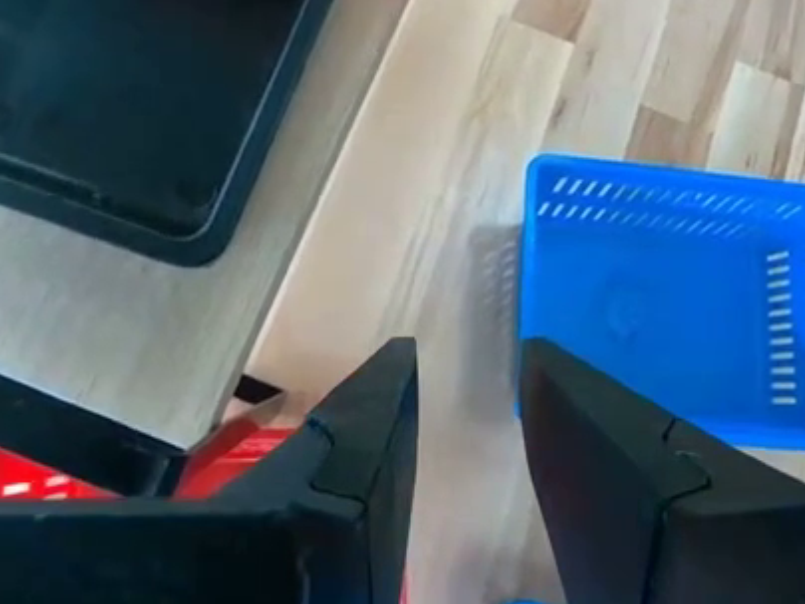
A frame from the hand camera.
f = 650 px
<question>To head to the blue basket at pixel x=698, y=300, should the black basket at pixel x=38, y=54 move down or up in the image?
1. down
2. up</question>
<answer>1</answer>
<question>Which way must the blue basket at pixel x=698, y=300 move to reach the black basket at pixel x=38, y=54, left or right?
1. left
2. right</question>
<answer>1</answer>
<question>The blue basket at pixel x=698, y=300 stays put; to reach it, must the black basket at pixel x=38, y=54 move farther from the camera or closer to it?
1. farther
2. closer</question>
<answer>1</answer>
